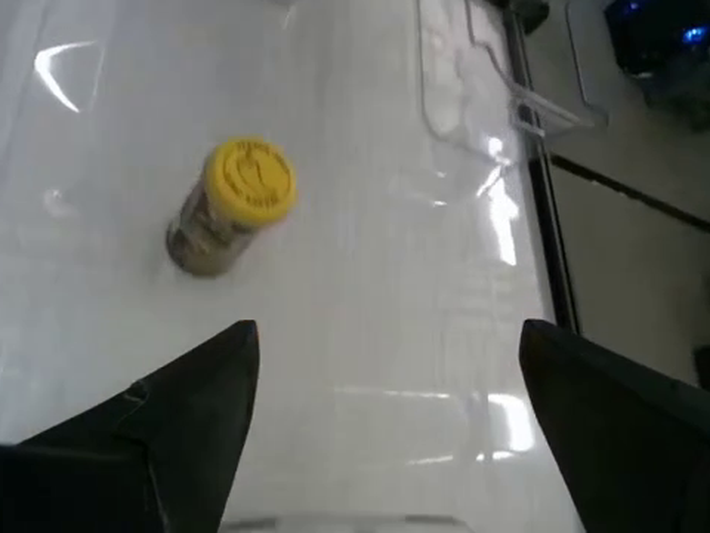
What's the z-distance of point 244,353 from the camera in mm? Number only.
93
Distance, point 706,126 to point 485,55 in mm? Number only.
3663
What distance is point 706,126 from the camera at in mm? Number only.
3354
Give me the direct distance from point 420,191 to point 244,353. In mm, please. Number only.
396
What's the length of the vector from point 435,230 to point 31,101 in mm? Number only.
334
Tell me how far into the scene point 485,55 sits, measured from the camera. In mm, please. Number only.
605
